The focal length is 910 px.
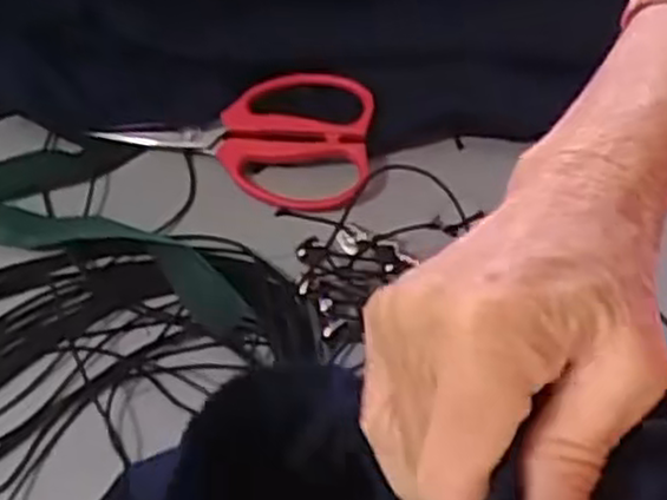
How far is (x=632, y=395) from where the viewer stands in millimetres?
219

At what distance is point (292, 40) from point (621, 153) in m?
0.350

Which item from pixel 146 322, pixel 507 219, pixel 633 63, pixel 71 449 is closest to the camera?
pixel 507 219

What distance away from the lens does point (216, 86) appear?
1.971ft

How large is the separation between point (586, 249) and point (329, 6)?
382 millimetres

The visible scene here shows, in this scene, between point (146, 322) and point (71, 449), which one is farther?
point (146, 322)

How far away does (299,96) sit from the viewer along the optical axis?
0.581 meters

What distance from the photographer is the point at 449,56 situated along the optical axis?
0.567 m

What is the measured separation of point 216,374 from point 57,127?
0.674 feet

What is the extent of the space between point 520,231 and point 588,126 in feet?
0.179

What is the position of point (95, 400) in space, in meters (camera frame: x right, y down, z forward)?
(-0.122, 0.077, 0.463)

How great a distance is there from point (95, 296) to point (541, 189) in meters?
0.327

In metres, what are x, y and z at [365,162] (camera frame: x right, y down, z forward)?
(0.020, -0.054, 0.562)

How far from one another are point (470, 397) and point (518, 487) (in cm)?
2.6

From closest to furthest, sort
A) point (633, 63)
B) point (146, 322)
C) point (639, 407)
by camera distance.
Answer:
1. point (639, 407)
2. point (633, 63)
3. point (146, 322)

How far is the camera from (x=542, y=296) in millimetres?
216

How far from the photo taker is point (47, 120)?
58.0cm

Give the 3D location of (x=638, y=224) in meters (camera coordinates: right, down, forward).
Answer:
(0.082, -0.007, 0.245)

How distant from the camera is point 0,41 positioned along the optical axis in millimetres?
580

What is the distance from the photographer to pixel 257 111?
571mm

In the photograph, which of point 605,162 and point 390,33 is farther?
point 390,33

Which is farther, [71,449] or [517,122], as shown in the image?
[517,122]

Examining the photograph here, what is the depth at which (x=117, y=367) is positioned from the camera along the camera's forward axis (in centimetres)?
48.1
